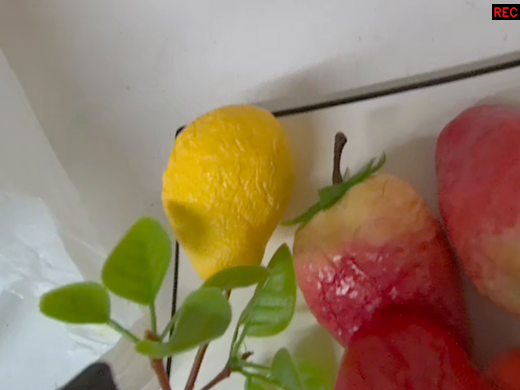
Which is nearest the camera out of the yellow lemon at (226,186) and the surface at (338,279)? surface at (338,279)
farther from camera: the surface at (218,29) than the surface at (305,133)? yep
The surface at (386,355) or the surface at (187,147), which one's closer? surface at (386,355)
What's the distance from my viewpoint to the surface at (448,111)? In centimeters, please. 20.0
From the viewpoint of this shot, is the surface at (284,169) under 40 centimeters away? yep
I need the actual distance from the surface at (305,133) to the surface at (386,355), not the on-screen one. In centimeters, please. 11.4
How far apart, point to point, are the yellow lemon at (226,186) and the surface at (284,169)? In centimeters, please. 2.6
